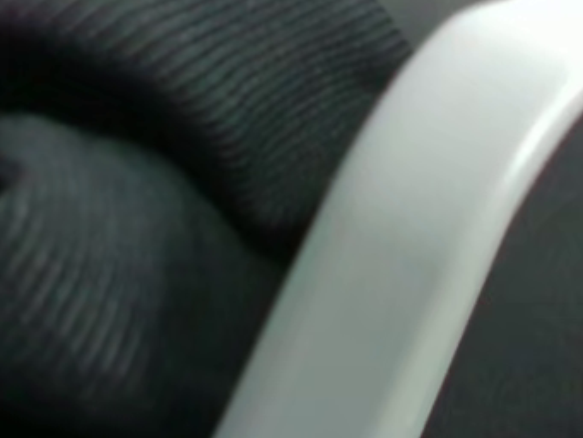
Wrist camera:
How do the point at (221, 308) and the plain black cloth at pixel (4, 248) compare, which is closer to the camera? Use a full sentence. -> Between the plain black cloth at pixel (4, 248) and the point at (221, 308), the nearer to the camera turns out to be the plain black cloth at pixel (4, 248).
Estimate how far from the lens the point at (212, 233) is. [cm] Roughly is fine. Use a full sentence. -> Seen from the camera, the point at (212, 233) lies at a depth of 9 cm.
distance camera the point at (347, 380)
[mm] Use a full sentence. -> Along the camera's viewing axis, the point at (347, 380) is 53 mm out.
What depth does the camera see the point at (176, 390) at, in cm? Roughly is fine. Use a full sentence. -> In camera coordinates, the point at (176, 390) has a depth of 7 cm.
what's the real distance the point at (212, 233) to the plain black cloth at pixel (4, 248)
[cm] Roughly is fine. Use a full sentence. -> Taking depth into account, the point at (212, 233) and the plain black cloth at pixel (4, 248) are 3 cm apart.
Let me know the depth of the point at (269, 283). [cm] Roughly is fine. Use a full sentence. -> The camera is separated from the point at (269, 283) by 10 cm.
